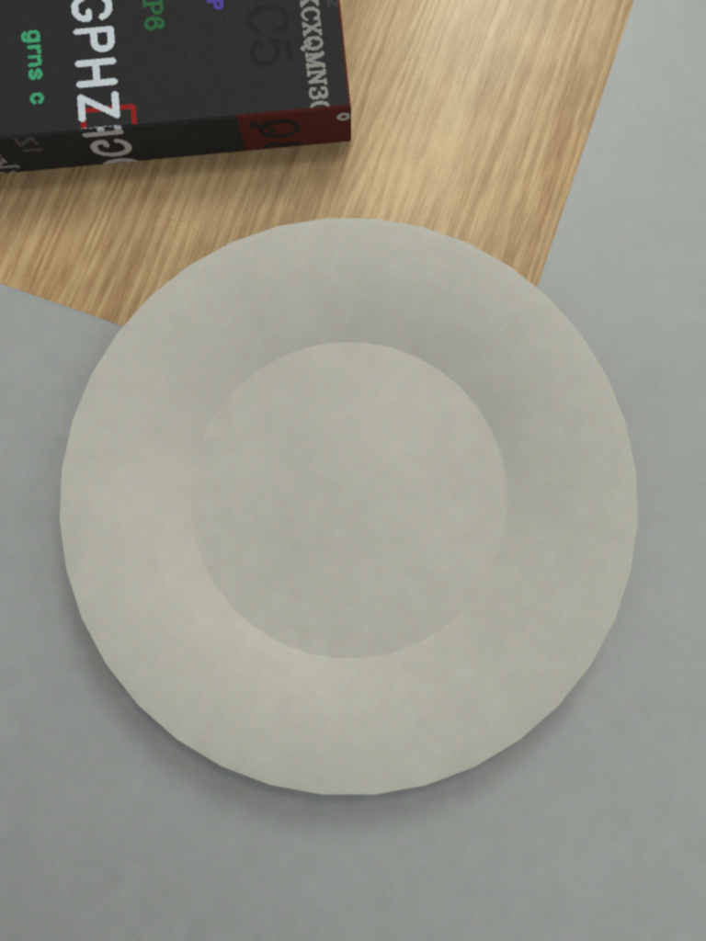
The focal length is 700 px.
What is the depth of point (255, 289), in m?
0.263
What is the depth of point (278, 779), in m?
0.243
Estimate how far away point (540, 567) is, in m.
0.255
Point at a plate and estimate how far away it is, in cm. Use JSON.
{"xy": [348, 506], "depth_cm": 26.3}
